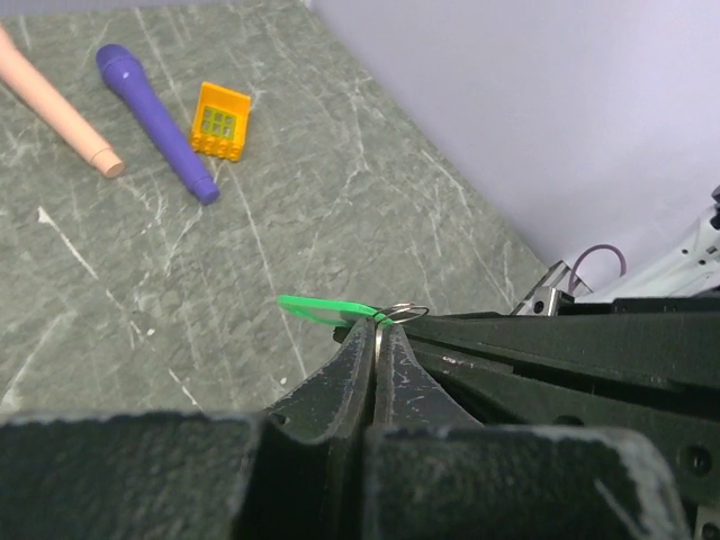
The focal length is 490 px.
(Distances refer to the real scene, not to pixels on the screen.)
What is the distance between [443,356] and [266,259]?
0.470 metres

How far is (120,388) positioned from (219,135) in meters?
0.334

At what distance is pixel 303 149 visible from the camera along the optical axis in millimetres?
732

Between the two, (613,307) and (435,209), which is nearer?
(613,307)

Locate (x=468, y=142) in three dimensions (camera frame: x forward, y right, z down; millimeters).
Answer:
(875, 199, -233)

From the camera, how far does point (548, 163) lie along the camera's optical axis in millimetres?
791

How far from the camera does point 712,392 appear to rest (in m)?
0.120

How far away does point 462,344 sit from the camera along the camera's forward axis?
0.511ft

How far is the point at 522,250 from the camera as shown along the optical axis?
32.82 inches

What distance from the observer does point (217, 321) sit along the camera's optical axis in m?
0.540

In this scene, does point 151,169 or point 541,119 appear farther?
point 541,119

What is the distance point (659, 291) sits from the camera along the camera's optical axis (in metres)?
0.462

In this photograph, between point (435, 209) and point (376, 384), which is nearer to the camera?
point (376, 384)

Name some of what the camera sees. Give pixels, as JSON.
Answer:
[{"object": "small metal keyring", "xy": [406, 314]}, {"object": "tag", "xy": [323, 308]}]

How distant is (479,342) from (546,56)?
2.327 feet

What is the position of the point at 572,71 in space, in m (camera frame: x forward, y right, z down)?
(0.704, 0.319, -0.299)

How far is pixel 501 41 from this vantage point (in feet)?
2.477

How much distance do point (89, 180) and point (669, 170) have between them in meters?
0.761
